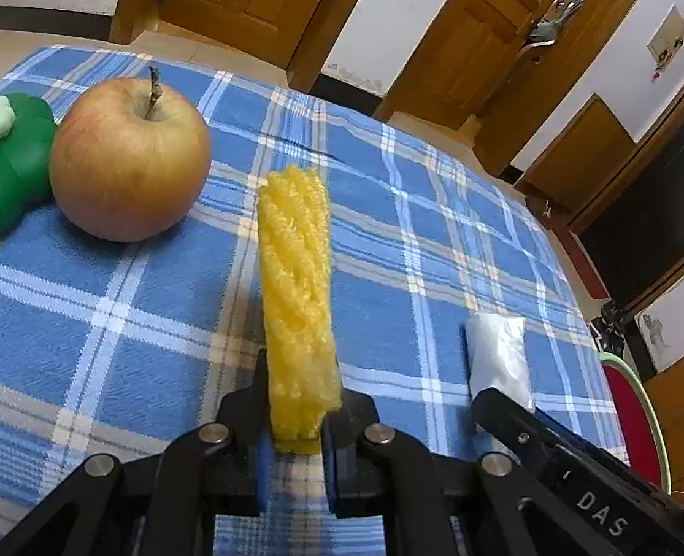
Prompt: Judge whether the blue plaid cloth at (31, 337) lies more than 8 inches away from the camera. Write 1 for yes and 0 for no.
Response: 0

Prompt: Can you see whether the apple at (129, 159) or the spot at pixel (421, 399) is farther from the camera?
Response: spot at pixel (421, 399)

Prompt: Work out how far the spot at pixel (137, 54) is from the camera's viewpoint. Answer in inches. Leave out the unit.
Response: 8.9

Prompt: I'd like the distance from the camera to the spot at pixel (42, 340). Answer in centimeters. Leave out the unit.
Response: 10.1

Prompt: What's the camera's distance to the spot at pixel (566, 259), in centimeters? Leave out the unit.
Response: 209.5

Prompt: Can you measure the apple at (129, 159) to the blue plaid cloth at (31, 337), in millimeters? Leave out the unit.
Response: 74

